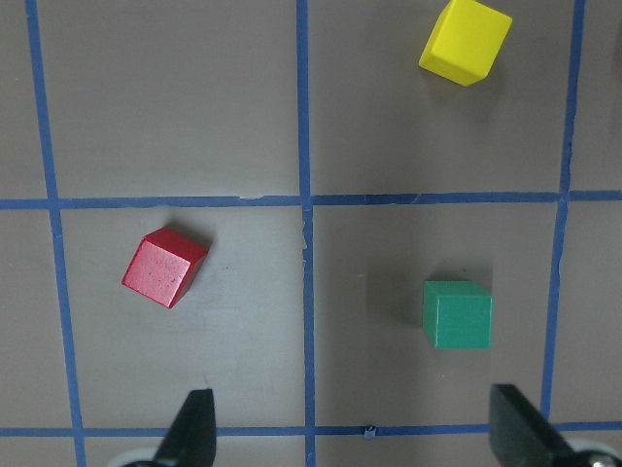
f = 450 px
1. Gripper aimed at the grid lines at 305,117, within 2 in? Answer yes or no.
No
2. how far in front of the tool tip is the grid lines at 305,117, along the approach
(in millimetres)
Approx. 268 mm
